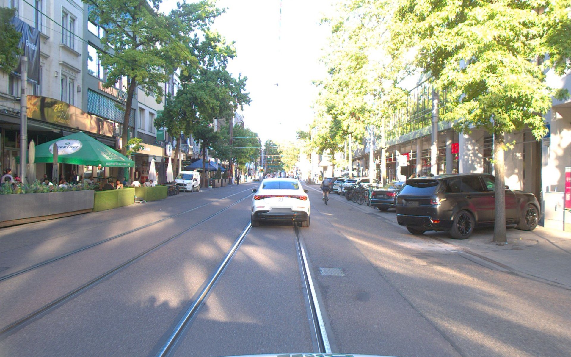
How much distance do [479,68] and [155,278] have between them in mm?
8738

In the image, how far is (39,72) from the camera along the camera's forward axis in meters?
26.5

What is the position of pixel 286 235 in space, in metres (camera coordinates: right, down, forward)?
(-0.09, 1.50, 12.59)

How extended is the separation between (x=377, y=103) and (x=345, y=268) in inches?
748

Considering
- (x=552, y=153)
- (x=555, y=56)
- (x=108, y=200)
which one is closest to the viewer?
(x=555, y=56)

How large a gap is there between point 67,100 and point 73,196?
1356 cm

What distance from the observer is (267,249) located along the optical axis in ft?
33.7

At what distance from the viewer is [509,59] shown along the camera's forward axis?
11777mm

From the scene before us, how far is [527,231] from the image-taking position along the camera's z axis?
46.9ft

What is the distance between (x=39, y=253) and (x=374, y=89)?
68.7 feet

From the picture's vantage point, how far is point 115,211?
21436 millimetres

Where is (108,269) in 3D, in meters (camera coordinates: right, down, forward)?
(-2.99, 1.48, 7.91)

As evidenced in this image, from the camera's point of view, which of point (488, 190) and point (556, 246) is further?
point (488, 190)

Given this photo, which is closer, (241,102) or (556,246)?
(556,246)

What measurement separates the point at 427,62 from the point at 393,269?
8.01 metres

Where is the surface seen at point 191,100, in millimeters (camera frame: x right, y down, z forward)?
(-8018, -5814, 38887)

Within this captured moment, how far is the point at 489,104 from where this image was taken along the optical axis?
1219cm

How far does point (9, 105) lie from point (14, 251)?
660 inches

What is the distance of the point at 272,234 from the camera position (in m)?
12.9

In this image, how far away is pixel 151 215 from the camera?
18747 mm

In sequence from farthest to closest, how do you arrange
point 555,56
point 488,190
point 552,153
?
point 552,153 > point 488,190 > point 555,56

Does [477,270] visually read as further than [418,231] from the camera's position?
No

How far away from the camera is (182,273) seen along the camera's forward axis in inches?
299
